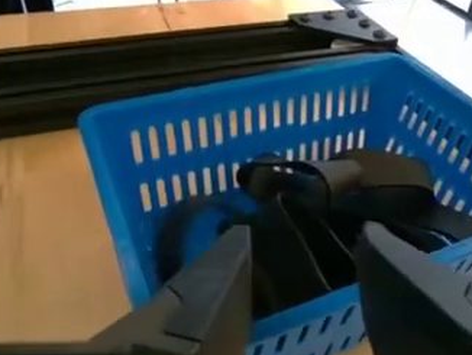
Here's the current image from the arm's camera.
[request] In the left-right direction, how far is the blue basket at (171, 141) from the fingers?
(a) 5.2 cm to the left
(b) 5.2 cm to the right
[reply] a
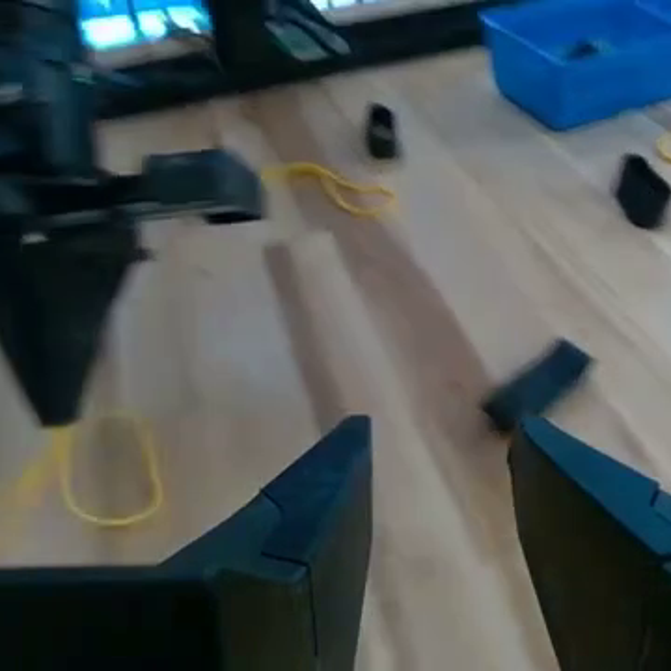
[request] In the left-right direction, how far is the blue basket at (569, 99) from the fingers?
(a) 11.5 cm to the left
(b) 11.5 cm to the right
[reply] b
